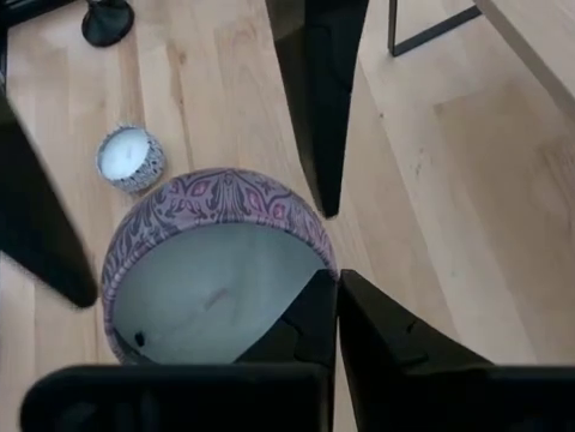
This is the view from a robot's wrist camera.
> Distance of the surface at 423,373 from the lens, in mm?
52mm
> How far from the camera would you say the surface at 302,191 is, in mm?
355mm
> Which object has the greater depth, the surface at 164,66 or the surface at 70,285?
the surface at 164,66
